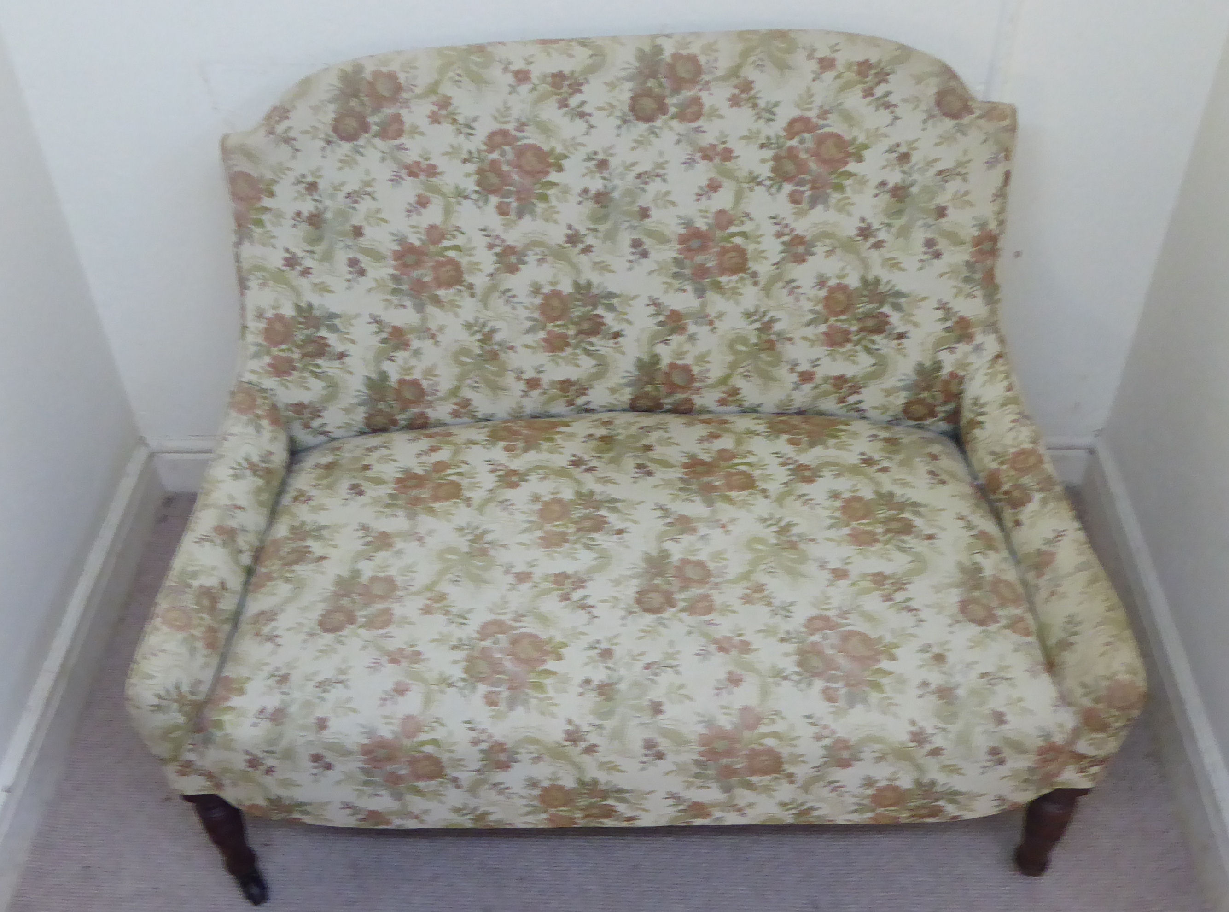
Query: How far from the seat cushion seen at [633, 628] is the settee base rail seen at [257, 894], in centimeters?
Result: 64.9 centimeters
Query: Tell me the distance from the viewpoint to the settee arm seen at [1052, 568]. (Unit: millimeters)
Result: 1970 millimeters
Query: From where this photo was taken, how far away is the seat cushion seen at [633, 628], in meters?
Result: 1.951 meters
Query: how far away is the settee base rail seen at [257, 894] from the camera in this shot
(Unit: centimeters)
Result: 212.2 centimeters
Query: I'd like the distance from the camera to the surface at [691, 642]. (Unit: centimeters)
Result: 193.7 centimeters
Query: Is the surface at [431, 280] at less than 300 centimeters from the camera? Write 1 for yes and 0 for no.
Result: 1
